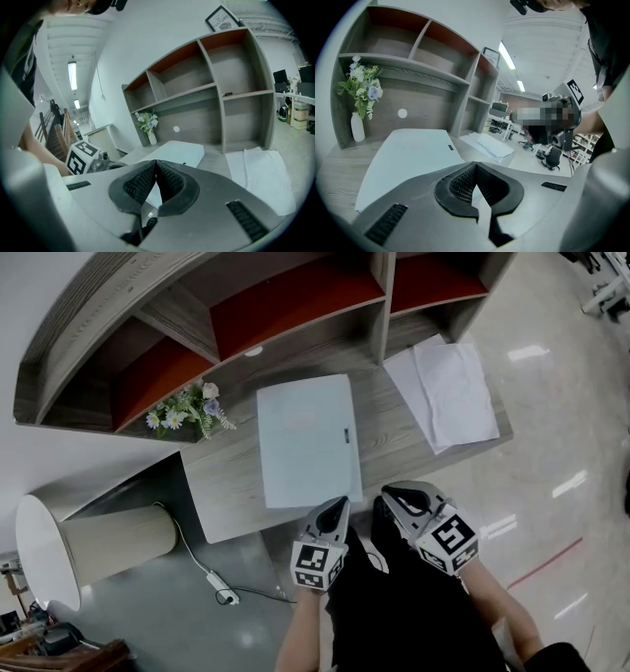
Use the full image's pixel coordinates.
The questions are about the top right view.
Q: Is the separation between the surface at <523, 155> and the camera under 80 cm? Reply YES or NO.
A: NO
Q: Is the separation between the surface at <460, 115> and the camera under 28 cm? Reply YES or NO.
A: NO
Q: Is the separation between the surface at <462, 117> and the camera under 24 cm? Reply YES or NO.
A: NO
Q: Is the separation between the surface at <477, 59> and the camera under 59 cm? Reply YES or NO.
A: YES
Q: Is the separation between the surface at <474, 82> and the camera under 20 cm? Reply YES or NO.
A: NO
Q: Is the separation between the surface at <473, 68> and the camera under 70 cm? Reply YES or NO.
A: YES
